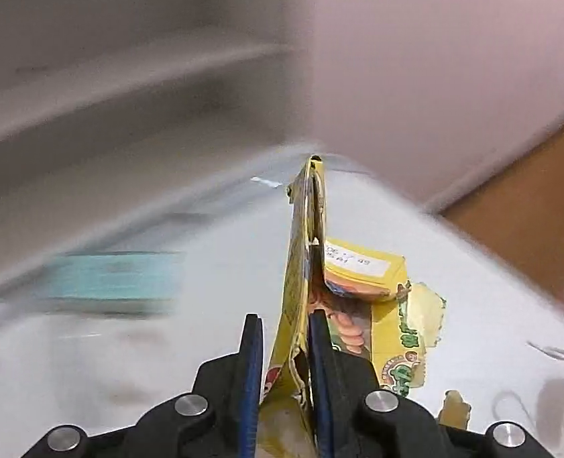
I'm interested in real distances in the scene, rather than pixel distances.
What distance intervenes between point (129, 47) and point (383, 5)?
1.648 ft

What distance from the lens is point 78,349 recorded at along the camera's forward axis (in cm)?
26.9

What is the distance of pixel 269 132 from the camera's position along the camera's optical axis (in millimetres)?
503

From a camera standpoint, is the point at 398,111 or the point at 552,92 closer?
the point at 398,111

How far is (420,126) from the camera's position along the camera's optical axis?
3.196 ft

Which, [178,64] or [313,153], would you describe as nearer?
[178,64]

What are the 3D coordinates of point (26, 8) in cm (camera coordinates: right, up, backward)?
(-26.2, 22.6, -31.9)

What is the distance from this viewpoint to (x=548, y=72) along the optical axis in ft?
4.69

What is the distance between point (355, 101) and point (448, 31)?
343mm

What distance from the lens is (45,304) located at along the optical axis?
0.979 feet

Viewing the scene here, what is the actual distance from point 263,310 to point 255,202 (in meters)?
0.13

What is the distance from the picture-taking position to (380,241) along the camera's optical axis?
0.36m

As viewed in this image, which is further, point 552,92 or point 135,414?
point 552,92

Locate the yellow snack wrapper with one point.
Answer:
(302, 271)

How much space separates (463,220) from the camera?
1.38 metres

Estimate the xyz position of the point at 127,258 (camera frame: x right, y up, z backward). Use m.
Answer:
(-0.126, -0.024, -0.321)

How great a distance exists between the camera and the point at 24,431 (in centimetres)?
21.5

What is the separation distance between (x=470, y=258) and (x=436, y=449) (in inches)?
12.52
